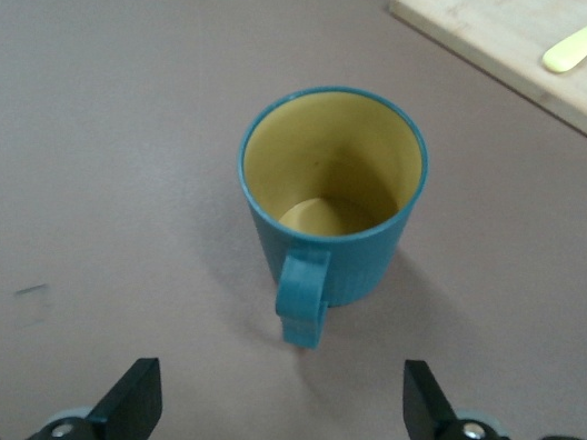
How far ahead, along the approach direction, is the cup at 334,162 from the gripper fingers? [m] 0.089
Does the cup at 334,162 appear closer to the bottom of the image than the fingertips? no
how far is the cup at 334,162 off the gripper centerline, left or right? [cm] right by 2.4
